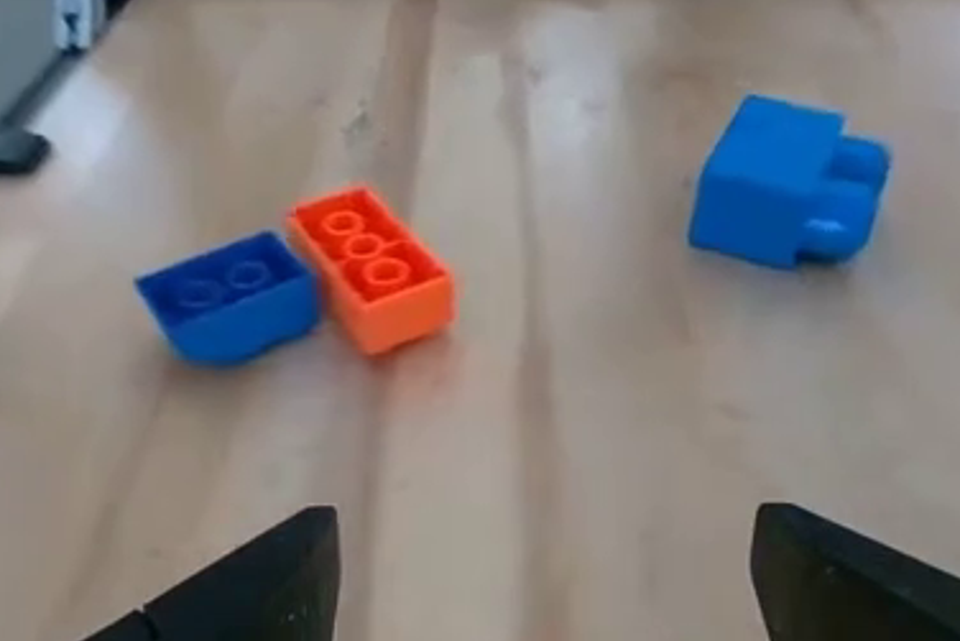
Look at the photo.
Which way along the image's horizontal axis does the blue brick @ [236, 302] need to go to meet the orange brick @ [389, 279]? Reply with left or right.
right
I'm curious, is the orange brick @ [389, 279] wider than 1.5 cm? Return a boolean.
true
